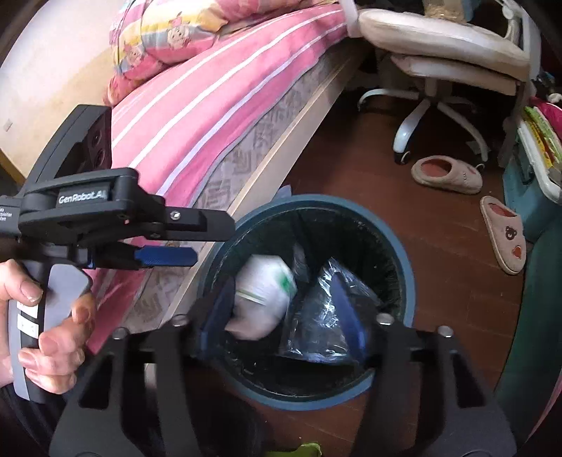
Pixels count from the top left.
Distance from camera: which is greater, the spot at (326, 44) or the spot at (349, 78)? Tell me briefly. That would be the spot at (349, 78).
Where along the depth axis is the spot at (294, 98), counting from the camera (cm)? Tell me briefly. Approximately 47.4 centimeters.
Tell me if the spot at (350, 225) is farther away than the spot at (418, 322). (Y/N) N
